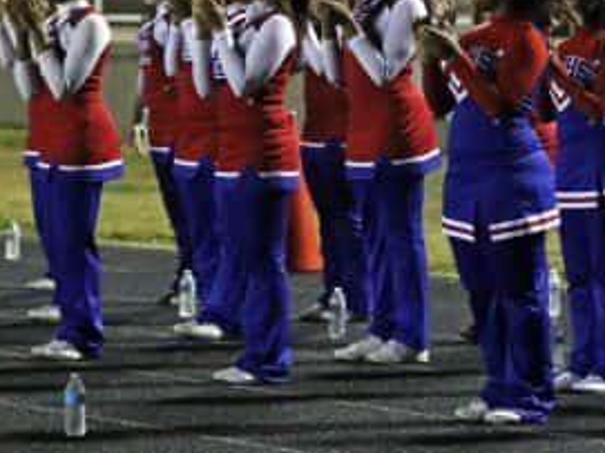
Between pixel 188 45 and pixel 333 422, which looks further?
pixel 188 45

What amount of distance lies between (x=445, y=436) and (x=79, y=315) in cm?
284

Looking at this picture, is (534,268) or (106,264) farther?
(106,264)

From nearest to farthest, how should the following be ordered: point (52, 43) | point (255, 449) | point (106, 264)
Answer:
1. point (255, 449)
2. point (52, 43)
3. point (106, 264)

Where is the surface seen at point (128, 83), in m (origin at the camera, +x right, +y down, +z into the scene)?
(-1.61, -1.32, 30.16)

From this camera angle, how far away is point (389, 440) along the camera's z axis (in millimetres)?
12259

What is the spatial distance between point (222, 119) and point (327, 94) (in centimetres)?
205

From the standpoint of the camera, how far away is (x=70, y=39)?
47.0 ft

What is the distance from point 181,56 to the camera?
15.6 m

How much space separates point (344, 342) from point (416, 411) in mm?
2448

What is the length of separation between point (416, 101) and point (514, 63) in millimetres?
2082

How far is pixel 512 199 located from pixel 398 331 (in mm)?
2367

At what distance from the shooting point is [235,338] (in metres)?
15.7

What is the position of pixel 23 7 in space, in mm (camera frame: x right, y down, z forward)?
(-1225, -960, 14292)

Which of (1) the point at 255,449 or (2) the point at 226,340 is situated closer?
(1) the point at 255,449

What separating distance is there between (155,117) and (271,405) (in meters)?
3.83

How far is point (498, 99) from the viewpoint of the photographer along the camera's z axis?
12362 millimetres

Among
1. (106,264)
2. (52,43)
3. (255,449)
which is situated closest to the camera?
(255,449)

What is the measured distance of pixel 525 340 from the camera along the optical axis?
12449mm

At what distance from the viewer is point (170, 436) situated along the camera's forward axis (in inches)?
488

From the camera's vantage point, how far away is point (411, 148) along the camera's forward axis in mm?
14439

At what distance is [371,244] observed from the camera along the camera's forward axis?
15225mm

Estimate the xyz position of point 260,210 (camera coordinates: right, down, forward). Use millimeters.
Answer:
(-178, -66, 13692)
